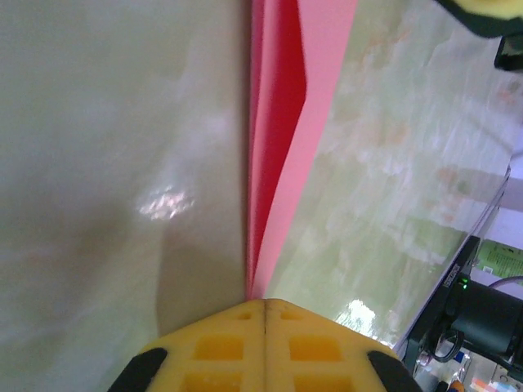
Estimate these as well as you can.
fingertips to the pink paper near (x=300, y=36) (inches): 2.8
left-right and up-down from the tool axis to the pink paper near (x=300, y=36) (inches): right by 0.3 / up by 2.7
